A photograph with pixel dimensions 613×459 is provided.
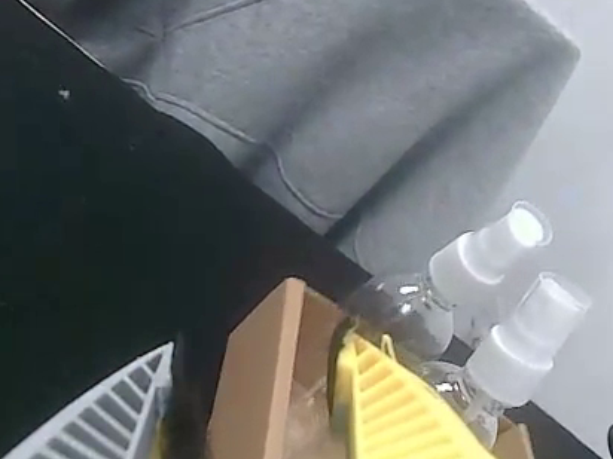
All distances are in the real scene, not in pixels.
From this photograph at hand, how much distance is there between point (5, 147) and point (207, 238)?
11.7 centimetres

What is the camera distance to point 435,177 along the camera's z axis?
64.1 cm

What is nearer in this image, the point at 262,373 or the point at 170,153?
the point at 262,373

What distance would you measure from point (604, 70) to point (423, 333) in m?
1.252

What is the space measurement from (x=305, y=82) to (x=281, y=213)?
178 millimetres

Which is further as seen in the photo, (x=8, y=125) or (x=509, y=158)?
(x=509, y=158)

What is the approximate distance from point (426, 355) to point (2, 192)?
7.70 inches

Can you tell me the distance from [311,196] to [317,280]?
0.219 meters

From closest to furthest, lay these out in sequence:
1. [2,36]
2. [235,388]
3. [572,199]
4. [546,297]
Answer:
[546,297]
[235,388]
[2,36]
[572,199]

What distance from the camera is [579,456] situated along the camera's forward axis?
511mm

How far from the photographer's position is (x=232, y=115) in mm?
601

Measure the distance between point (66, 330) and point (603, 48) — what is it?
4.310ft

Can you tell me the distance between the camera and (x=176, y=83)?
599mm

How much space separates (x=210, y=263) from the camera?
14.36 inches

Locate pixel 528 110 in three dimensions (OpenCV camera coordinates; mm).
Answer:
(191, -102, 603)

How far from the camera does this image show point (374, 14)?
1.825 ft

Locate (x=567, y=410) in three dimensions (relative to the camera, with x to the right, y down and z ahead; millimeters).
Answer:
(447, 312, 1188)

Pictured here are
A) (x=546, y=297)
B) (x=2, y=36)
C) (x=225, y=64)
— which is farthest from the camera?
(x=225, y=64)

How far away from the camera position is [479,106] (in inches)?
24.06

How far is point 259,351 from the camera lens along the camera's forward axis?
281 mm

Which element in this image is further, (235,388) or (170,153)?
(170,153)

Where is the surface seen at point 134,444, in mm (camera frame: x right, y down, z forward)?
(-27, 34, 104)

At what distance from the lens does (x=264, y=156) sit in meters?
0.630
